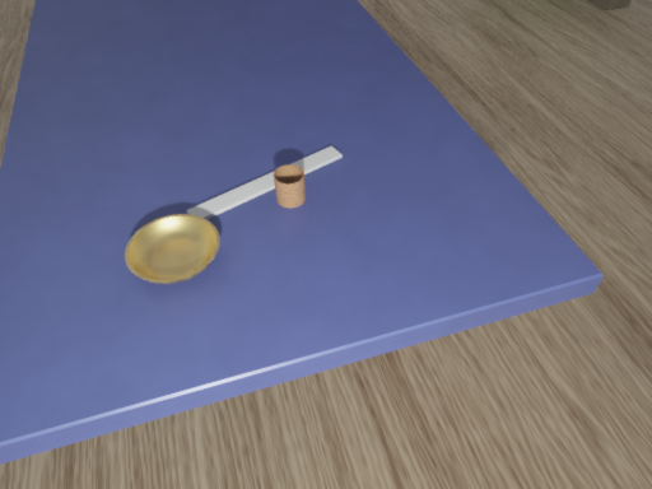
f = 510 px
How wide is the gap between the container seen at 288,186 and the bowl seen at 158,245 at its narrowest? 8 cm
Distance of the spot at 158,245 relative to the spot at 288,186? 14 cm
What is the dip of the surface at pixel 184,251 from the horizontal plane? 0 deg
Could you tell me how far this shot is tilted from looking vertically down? 43 deg
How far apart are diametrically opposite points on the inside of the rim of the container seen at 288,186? 3 cm
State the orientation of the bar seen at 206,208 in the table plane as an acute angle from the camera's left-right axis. 36 deg
